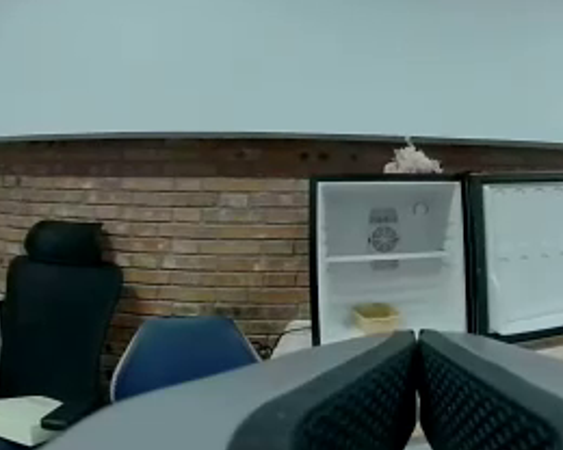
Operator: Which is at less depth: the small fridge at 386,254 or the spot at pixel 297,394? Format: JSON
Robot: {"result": "spot at pixel 297,394"}
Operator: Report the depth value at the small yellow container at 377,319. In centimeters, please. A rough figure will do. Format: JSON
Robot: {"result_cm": 92}
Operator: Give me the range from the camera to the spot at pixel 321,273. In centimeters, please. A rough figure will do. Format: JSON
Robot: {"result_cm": 87}
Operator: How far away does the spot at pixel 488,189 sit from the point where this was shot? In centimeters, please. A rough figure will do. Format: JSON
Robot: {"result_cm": 72}
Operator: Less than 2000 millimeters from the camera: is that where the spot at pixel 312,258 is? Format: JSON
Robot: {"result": true}
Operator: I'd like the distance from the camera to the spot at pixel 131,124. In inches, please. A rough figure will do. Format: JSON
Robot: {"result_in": 50}
